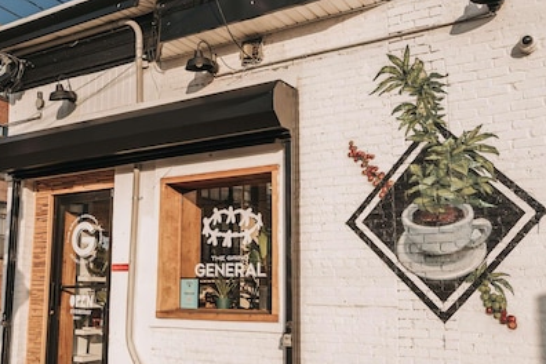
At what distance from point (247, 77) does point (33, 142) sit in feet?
10.1

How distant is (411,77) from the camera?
5218 millimetres

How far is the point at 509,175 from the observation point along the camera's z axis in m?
4.66

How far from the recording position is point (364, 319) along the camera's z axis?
509 centimetres

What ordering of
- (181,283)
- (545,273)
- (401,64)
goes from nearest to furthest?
1. (545,273)
2. (401,64)
3. (181,283)

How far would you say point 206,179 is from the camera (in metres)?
6.36

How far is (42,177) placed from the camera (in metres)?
7.69

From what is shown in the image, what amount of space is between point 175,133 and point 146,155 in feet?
2.43

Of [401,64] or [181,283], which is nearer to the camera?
[401,64]

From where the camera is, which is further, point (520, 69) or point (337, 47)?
point (337, 47)

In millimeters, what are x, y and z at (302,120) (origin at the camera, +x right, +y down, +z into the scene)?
(302, -624, 5783)

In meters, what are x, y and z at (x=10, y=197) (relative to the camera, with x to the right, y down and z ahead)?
(-3.67, 0.22, 7.90)

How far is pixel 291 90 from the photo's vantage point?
19.0ft

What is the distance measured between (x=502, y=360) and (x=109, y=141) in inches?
184

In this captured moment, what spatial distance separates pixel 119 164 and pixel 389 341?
152 inches

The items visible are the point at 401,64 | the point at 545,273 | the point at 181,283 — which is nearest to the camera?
the point at 545,273

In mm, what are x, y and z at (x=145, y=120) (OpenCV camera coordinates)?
(-1422, -682, 6315)

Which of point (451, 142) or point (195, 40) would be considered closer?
point (451, 142)

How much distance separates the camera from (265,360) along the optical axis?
5.58 metres

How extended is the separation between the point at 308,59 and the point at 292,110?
23.2 inches

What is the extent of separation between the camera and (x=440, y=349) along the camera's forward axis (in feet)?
15.5

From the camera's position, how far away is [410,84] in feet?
17.1

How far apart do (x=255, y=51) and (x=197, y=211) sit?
1.99 m
